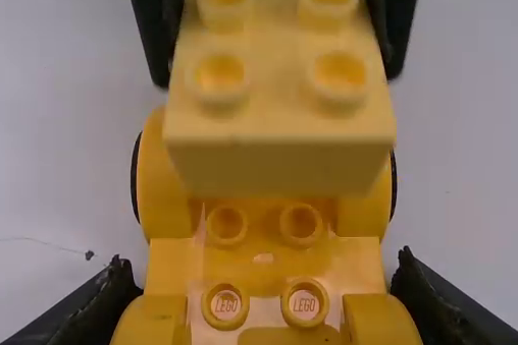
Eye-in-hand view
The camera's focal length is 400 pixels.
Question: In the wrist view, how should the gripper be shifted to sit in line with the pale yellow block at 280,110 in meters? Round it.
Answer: 0.00 right and 0.05 up

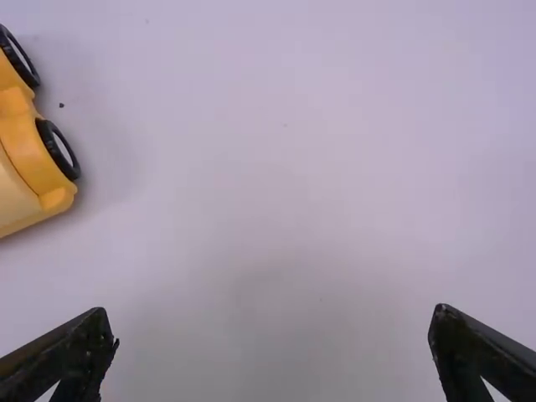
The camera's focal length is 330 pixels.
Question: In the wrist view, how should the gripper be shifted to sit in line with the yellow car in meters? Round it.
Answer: 0.09 left and 0.03 up

